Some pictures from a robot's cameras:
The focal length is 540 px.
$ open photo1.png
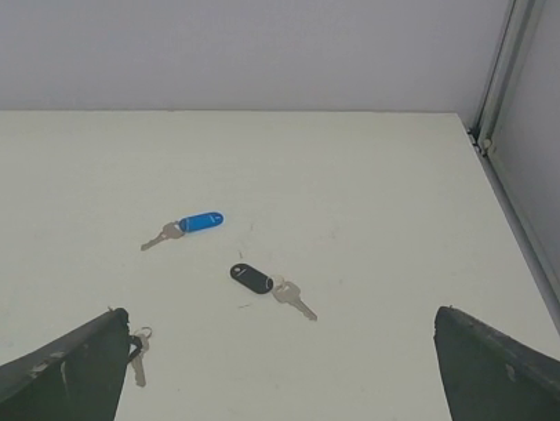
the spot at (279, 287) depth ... 20 in
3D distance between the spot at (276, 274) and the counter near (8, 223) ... 12 in
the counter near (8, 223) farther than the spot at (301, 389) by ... 6 in
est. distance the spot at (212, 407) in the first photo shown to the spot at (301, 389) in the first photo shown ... 3 in
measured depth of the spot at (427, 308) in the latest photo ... 19 in
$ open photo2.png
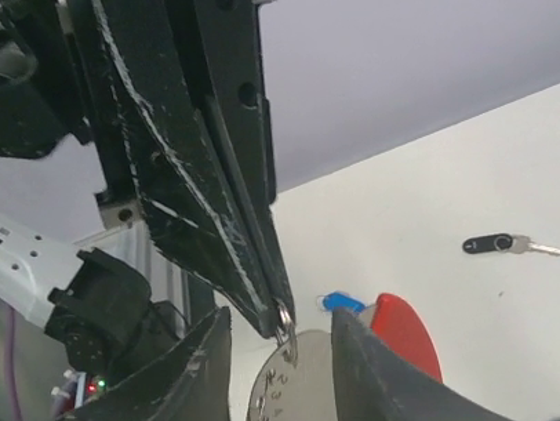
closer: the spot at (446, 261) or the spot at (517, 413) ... the spot at (517, 413)
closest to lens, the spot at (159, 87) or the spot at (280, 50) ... the spot at (159, 87)
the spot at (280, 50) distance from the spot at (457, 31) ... 9 in
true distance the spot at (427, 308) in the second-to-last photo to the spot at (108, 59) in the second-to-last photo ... 20 in
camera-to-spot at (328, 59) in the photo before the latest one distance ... 28 in
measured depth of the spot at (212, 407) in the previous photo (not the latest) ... 16 in
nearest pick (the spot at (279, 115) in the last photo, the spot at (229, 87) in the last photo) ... the spot at (229, 87) in the last photo
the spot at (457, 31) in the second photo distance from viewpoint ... 29 in
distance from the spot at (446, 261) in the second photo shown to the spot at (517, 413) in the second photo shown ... 7 in
